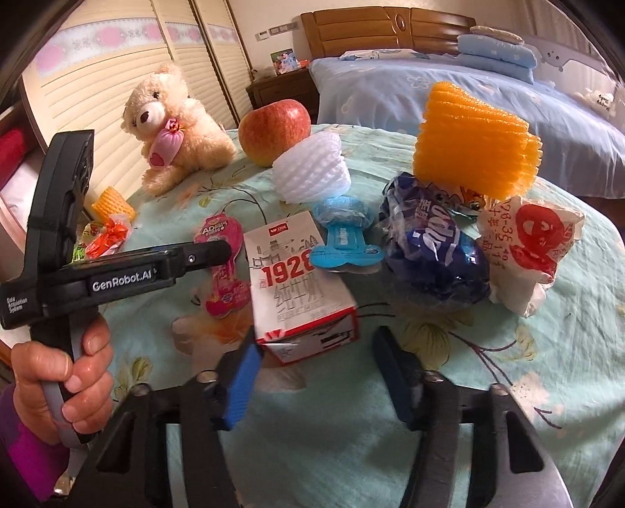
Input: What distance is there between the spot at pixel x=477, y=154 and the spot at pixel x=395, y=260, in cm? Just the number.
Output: 7.8
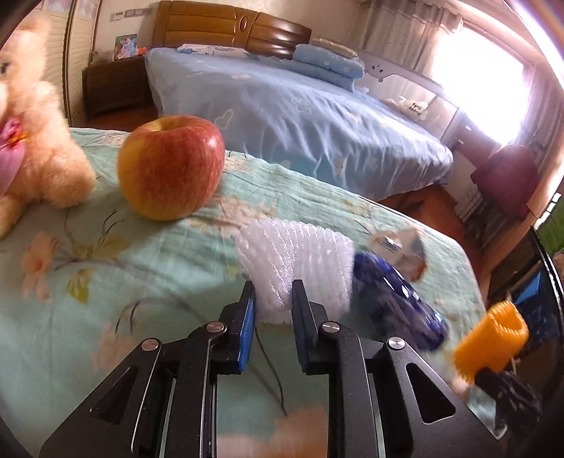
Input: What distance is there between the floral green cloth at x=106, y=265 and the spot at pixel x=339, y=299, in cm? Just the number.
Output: 16.2
